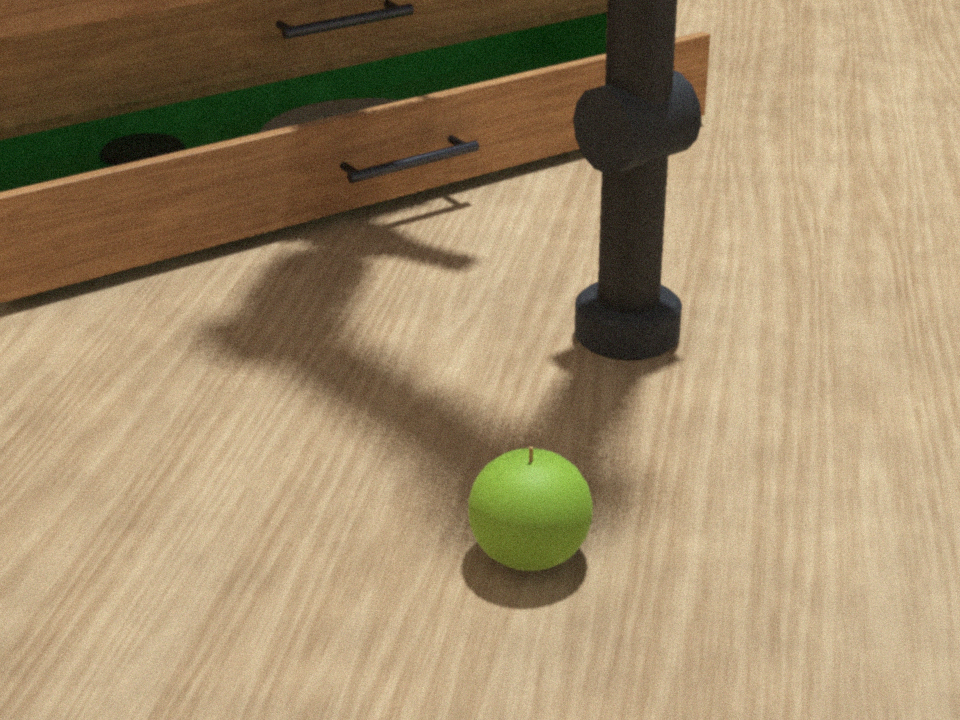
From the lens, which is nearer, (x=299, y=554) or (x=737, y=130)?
(x=299, y=554)

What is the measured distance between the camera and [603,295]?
1.140 metres

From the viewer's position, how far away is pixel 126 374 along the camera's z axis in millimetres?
1127

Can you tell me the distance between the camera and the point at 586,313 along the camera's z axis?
3.736ft

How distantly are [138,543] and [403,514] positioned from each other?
0.574ft

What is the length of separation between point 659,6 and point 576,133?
0.120 meters

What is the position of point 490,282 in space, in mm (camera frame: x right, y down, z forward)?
(9, -69, 1262)

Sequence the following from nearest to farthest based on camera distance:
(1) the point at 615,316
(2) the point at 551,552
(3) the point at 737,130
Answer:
(2) the point at 551,552
(1) the point at 615,316
(3) the point at 737,130

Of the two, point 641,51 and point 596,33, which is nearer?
point 641,51

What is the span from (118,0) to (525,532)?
603mm

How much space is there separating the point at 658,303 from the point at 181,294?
41.7 cm

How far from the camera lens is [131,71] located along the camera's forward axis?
1.309 meters

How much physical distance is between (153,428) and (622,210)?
0.390 metres

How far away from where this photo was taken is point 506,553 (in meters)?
0.876

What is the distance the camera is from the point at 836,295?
123.4cm

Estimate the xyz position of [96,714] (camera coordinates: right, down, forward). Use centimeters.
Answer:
(-21.4, 19.8, 79.8)

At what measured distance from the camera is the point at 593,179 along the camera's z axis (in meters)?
1.465

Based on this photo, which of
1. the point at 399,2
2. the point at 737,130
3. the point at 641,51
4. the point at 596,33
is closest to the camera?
the point at 641,51

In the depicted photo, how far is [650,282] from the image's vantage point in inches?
44.30

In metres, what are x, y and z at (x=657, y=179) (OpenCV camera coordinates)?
(0.135, -0.137, 1.083)

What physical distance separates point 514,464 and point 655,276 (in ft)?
0.985

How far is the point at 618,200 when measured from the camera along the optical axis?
3.577 feet
